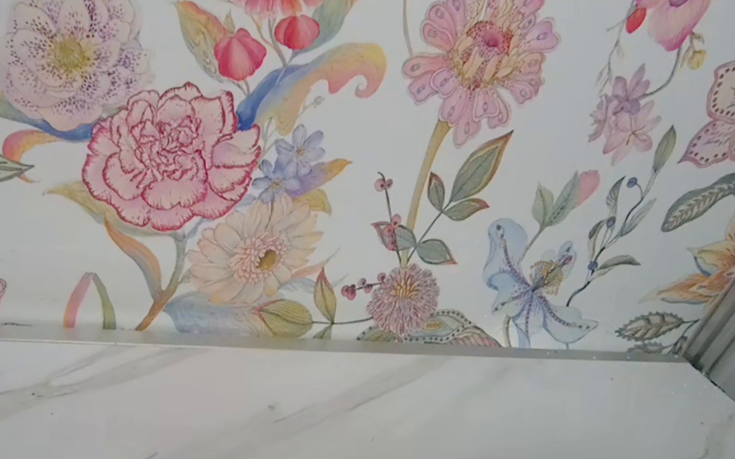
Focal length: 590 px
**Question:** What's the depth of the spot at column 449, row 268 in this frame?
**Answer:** 70.5 cm

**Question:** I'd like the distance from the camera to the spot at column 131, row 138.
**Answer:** 48.9 cm

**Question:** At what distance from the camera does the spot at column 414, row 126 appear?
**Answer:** 60.5 cm

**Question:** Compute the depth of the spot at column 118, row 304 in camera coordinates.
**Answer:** 54.5 cm

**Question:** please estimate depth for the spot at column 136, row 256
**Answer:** 53.4 cm

